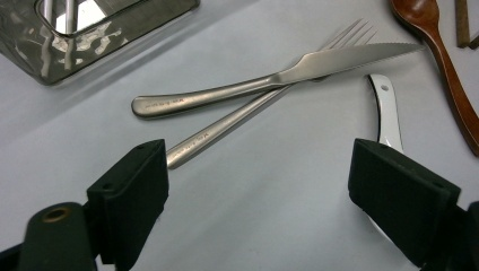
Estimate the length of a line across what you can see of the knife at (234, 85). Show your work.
Physical span ≈ 21.7 cm
Endpoints: (133, 111), (404, 43)
Span in the image = sqrt((404 - 133)^2 + (111 - 43)^2) = 279 px
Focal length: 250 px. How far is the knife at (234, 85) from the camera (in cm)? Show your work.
Distance = focal length * physical span / span in the image = 250 * 21.7 / 279 = 19.4 cm
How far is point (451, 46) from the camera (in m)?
0.221
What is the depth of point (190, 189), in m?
0.169
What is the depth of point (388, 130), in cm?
17.7
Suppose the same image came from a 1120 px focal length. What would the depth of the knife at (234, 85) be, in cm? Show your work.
Distance = focal length * physical span / span in the image = 1120 * 21.7 / 279 = 87.1 cm
